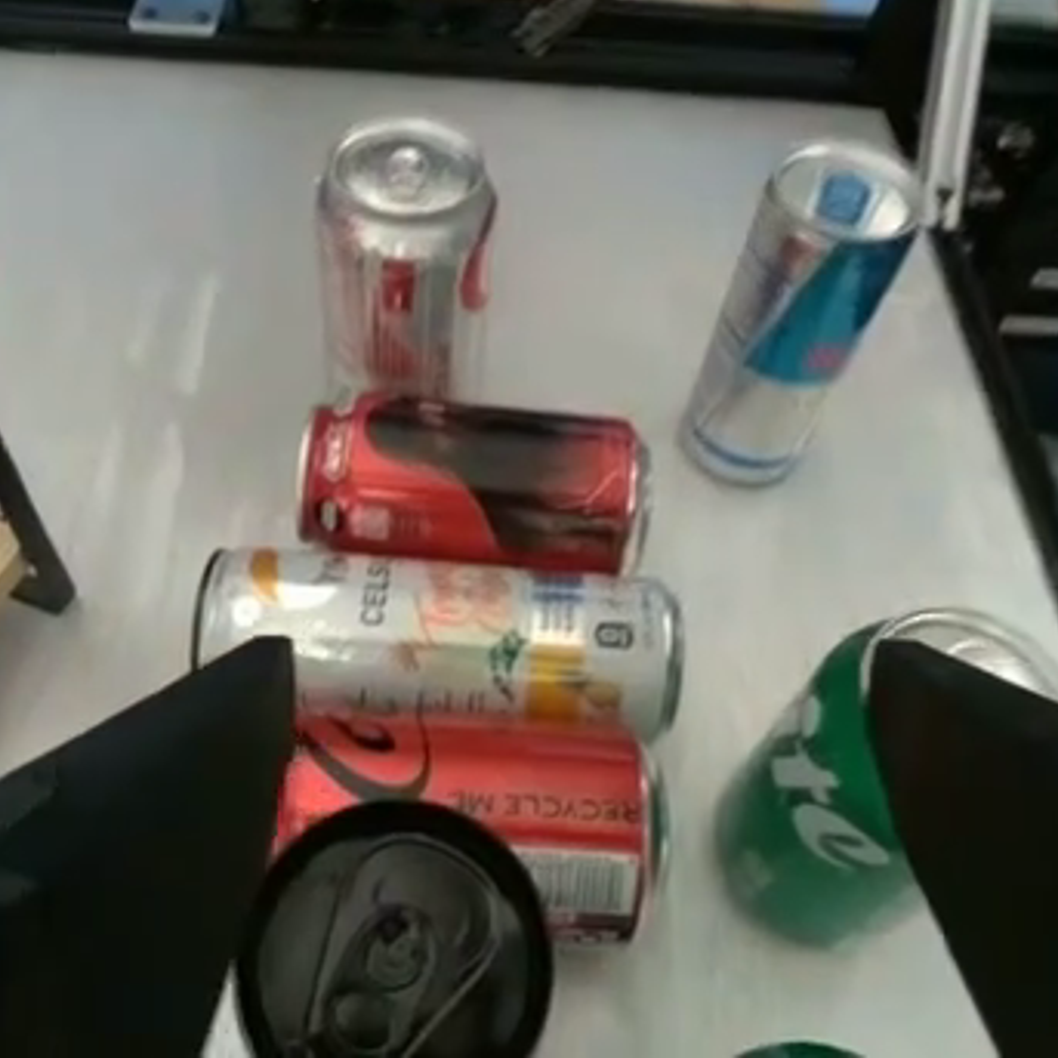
**Question:** The slim blue-and-silver can seen at [794, 313] length?
[A] 5 centimetres
[B] 14 centimetres
[C] 8 centimetres
[D] 23 centimetres
**Answer:** [B]

**Question:** Find the depth of the dark-topped can seen at [387, 933].
[A] 17 centimetres
[B] 9 centimetres
**Answer:** [A]

**Question:** Depth to the slim blue-and-silver can seen at [794, 313], please.
[A] 121 centimetres
[B] 227 centimetres
[C] 35 centimetres
[D] 65 centimetres
**Answer:** [C]

**Question:** Does the slim blue-and-silver can seen at [794, 313] measure less than 2.6 centimetres from side to side?
[A] No
[B] Yes
**Answer:** [A]

**Question:** How far from the camera would you say the silver-and-red can seen at [402, 242] is?
[A] 35 centimetres
[B] 64 centimetres
**Answer:** [A]

